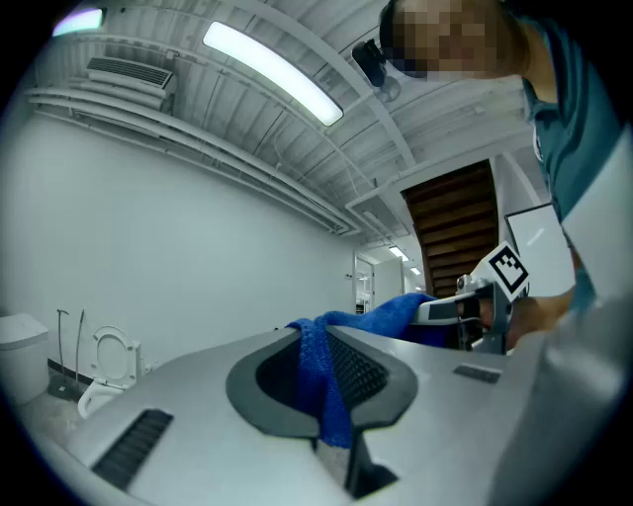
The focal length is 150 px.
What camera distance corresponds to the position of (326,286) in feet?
8.20

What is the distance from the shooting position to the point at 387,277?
3.36 metres

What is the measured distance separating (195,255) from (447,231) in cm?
350.1

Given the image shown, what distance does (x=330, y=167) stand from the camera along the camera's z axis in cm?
187.5

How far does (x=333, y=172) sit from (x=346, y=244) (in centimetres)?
160.7

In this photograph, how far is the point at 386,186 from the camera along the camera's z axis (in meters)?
1.74

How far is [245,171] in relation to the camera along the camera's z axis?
150.2 centimetres

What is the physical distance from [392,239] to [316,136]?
105.14 inches

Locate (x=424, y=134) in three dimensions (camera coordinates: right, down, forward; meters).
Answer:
(1.261, -1.380, 1.229)

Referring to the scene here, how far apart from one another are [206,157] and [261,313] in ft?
6.64

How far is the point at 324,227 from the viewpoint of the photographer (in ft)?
9.16

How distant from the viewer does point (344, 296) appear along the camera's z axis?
2.78 metres

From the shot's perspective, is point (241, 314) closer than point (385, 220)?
Yes

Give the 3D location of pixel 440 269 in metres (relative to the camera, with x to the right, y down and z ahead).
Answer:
(2.499, 0.316, 2.486)

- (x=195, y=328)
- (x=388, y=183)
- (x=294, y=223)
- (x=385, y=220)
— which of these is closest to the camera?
(x=195, y=328)

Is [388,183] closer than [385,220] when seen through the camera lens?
Yes

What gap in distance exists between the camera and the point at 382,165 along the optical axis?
1.76 meters
